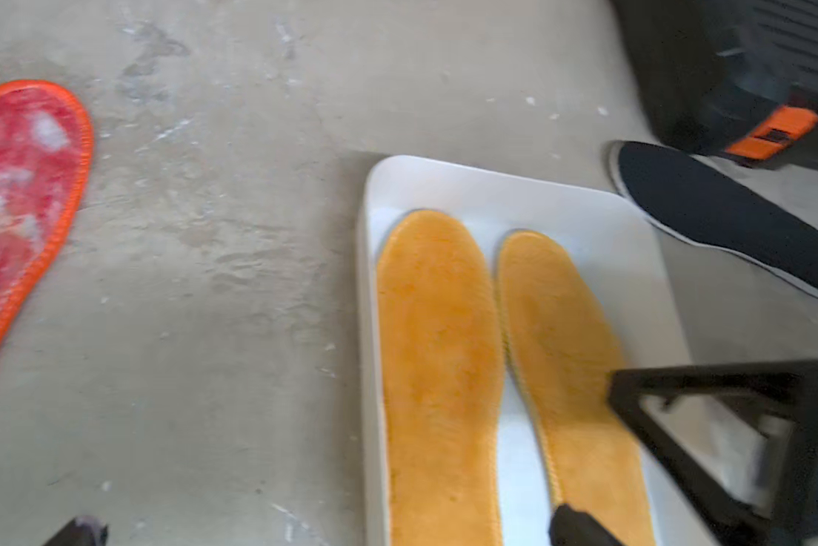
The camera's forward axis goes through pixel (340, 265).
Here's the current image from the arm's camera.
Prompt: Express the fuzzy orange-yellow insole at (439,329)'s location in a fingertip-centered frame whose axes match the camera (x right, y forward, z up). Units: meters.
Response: (0.053, 0.165, 0.018)

